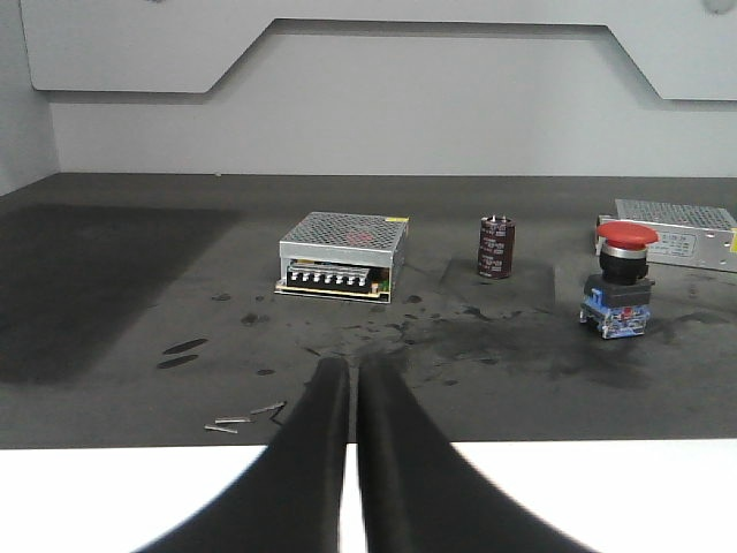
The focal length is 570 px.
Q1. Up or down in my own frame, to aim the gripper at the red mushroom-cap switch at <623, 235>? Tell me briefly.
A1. Move the gripper down.

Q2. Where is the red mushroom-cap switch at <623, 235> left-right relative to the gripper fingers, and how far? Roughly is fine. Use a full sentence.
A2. Centering the tool tip on the red mushroom-cap switch at <623, 235> calls for a sideways translation of 187 mm to the right.

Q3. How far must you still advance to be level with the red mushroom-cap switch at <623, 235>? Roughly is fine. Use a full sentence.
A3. The axial distance from the jaws to the red mushroom-cap switch at <623, 235> is 262 mm.

